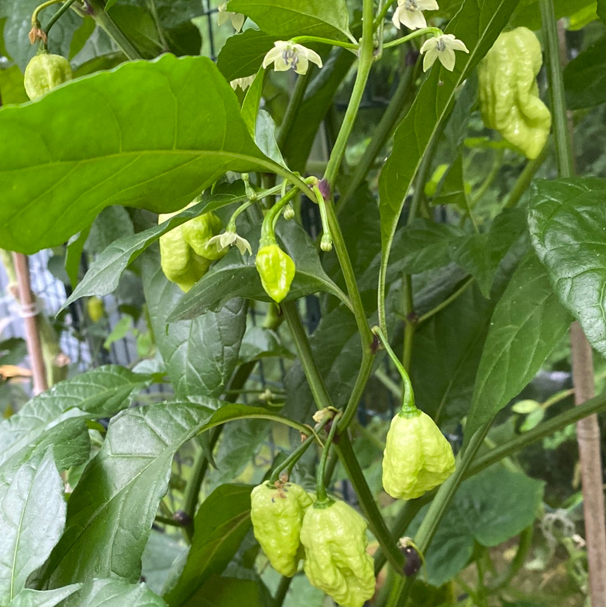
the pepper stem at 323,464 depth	14.7 in.
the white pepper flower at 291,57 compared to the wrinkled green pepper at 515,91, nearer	The white pepper flower.
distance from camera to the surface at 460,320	21.3 in.
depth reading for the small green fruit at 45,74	16.6 in.
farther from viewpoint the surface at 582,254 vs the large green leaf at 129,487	The large green leaf at 129,487.
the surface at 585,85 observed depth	18.1 in.
